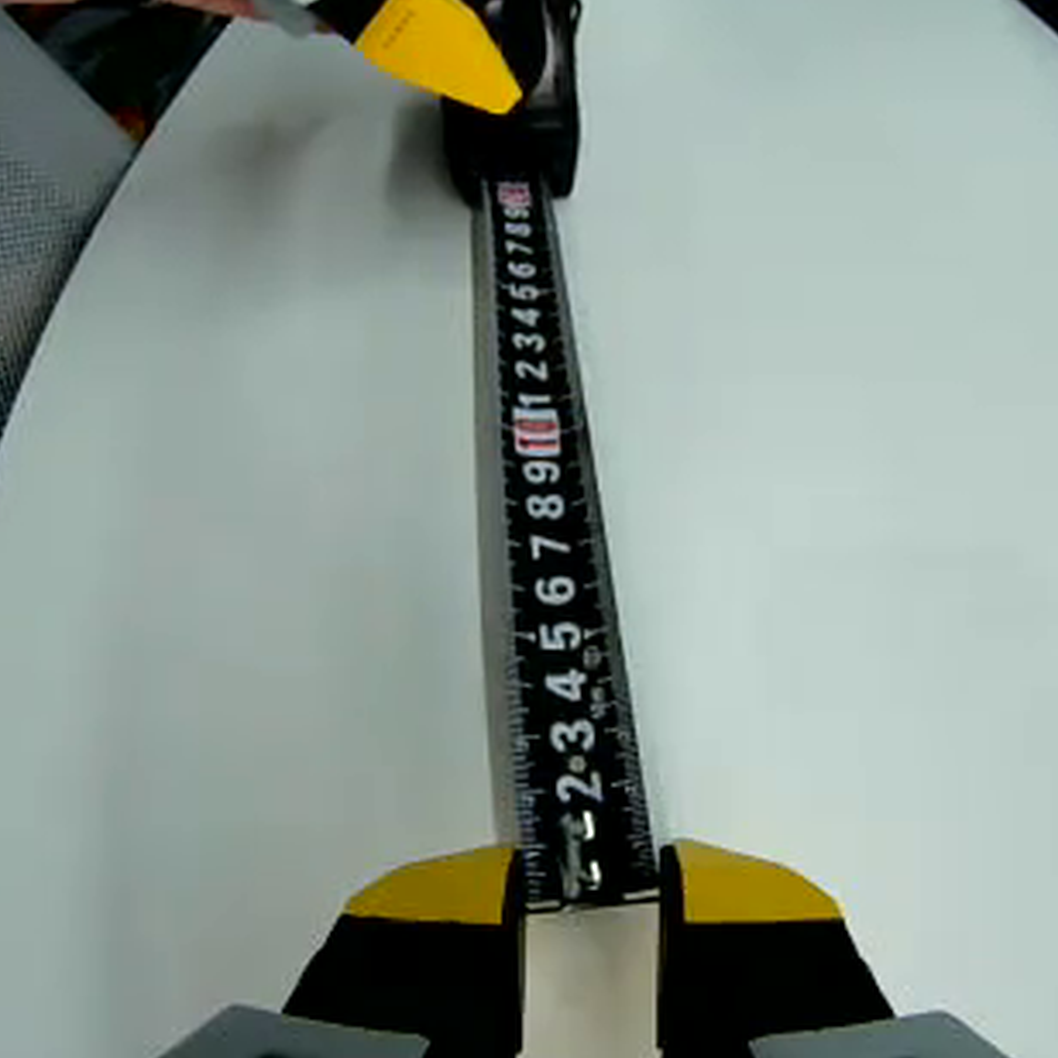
**At what distance from the camera does the tape measure appear?**
Roughly 12.3cm

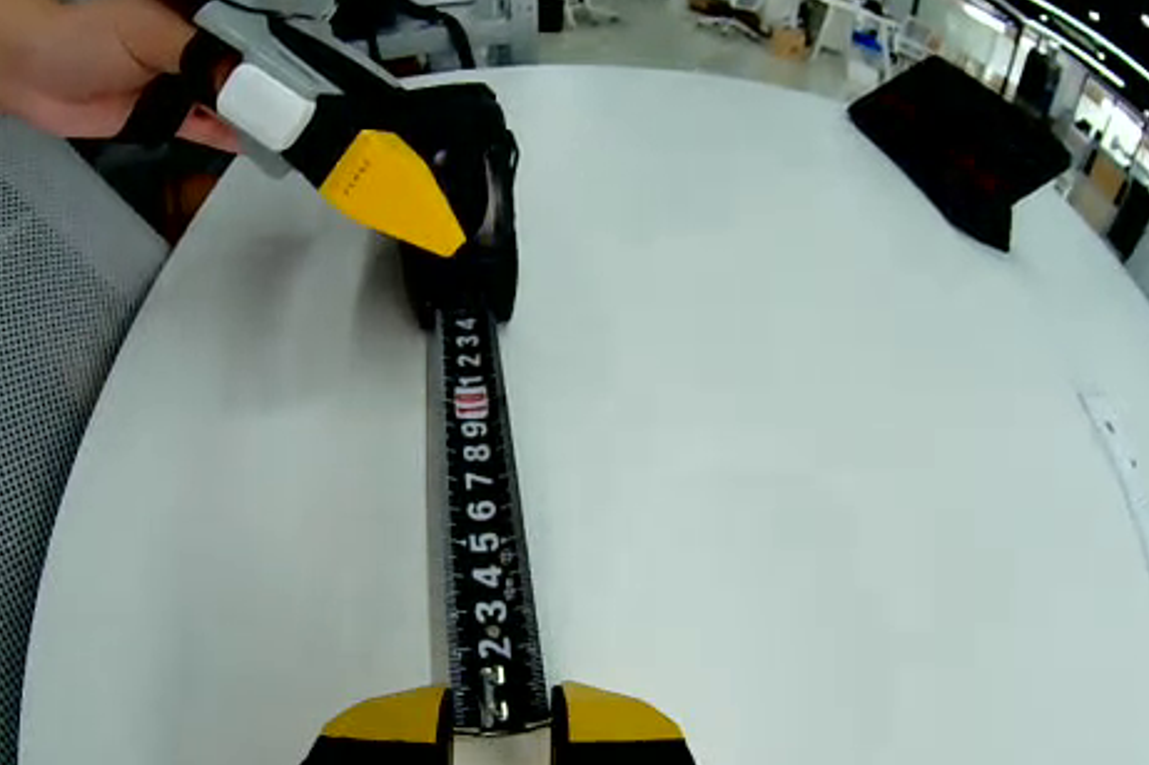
**At what distance from the camera does the tape measure appear?**
Roughly 12.0cm

